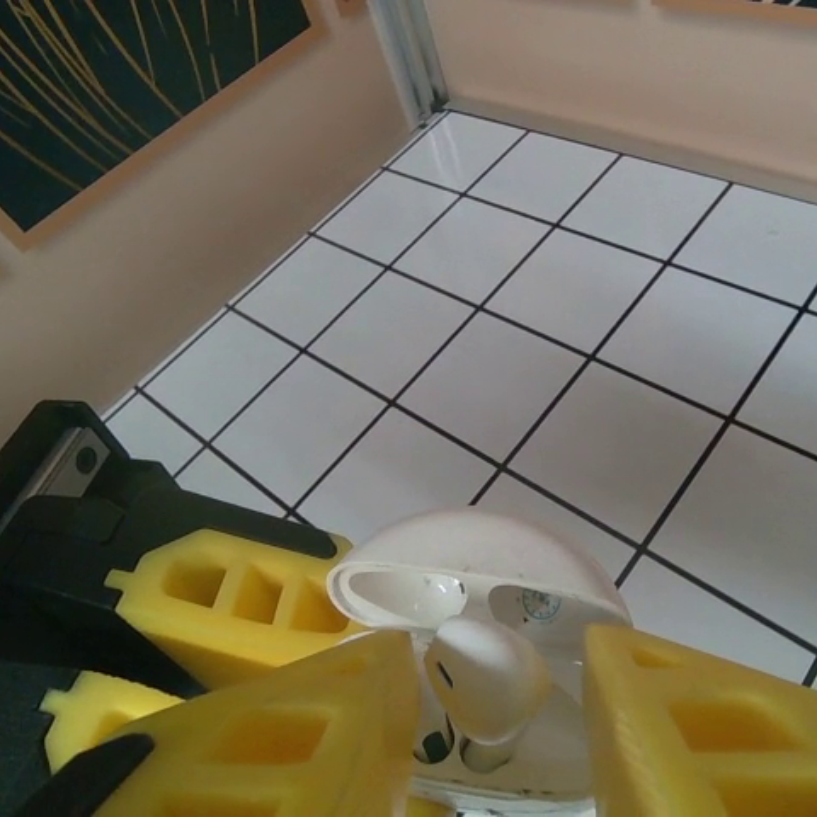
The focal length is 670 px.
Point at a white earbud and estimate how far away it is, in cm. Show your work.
Pixel: (489, 676)
Edge pixels: (464, 618), (517, 741)
Apparent span = √((517 − 464)² + (741 − 618)²) = 134 px
Real span ≈ 1.9 cm
Depth = focal length × real span / apparent span = 670 × 1.9 / 134 = 9.5 cm
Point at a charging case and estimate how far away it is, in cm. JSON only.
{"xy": [470, 562], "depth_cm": 9.8}
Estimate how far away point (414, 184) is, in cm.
61.6
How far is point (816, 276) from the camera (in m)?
0.453
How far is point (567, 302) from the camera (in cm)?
49.0
